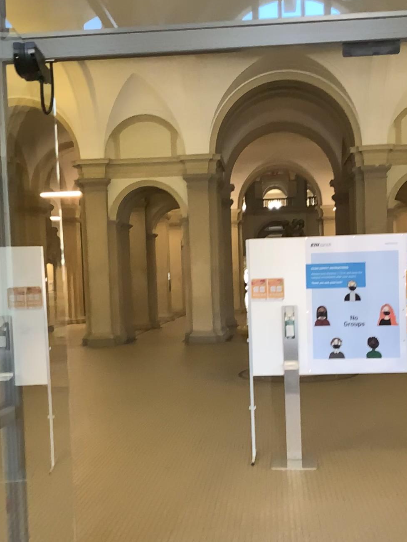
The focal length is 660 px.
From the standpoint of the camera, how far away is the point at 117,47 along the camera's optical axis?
7.92ft

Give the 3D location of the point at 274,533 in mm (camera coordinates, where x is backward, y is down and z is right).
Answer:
(-3953, 1603, 428)

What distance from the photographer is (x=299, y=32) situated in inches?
94.3

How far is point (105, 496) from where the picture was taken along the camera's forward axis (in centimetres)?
475

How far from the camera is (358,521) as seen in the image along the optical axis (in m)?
4.08

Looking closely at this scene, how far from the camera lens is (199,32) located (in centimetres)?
241

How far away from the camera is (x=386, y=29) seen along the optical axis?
238cm

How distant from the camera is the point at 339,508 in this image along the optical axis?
4.33 m

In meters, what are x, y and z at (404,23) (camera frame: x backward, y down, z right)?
(-2.39, -0.88, 0.72)

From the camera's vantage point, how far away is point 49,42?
8.21 ft

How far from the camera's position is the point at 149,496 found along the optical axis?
4738 millimetres
